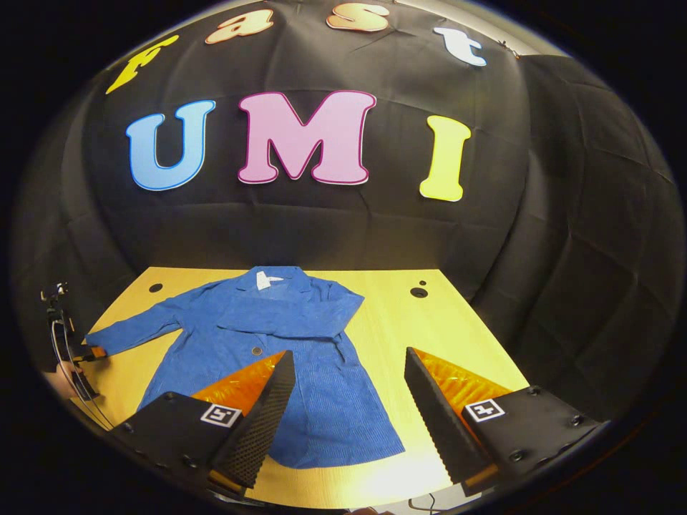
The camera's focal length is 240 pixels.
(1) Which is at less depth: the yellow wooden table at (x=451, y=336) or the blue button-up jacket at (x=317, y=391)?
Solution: The blue button-up jacket is the nearer one.
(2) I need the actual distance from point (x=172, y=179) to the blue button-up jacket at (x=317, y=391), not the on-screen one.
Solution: Close to 73.3cm.
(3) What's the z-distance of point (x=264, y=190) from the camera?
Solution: That's 59.1cm.
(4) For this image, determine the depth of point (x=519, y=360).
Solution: I'd say 62.2cm.
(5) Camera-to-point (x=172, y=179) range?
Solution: Somewhere near 50.9cm.
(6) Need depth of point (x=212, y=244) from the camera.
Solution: It's 66.6cm away.
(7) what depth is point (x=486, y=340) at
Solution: Approximately 44.9cm.
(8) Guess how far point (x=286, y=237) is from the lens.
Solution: 68.3cm from the camera.
